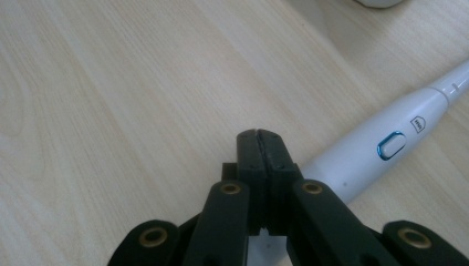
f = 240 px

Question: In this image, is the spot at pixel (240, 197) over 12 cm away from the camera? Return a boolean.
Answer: False

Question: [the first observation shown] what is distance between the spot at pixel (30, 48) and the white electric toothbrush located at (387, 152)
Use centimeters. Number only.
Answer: 20.5

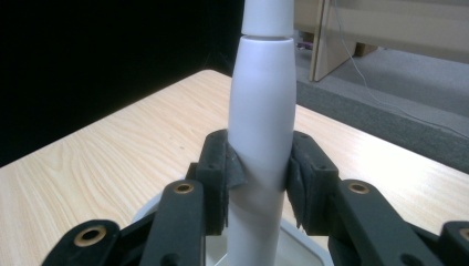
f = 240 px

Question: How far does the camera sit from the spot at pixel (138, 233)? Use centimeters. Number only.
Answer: 6.5

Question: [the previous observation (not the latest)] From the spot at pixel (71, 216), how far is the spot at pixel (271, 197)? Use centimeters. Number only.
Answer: 10.3

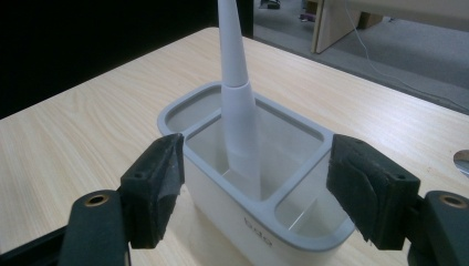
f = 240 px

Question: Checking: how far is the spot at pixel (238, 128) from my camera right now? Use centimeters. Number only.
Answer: 15.4

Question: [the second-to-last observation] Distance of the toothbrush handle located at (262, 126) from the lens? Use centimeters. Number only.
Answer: 8.3

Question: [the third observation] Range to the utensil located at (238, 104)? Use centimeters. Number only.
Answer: 14.1

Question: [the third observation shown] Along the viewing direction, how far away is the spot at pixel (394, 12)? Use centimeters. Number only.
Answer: 127.5

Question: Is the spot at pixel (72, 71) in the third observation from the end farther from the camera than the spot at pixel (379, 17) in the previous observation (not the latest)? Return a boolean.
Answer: False

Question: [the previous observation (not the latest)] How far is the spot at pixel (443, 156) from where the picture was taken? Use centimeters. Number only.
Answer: 124.5

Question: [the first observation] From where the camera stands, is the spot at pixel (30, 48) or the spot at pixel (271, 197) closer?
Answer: spot at pixel (271, 197)

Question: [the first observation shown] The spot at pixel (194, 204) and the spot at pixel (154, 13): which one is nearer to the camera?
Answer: spot at pixel (194, 204)

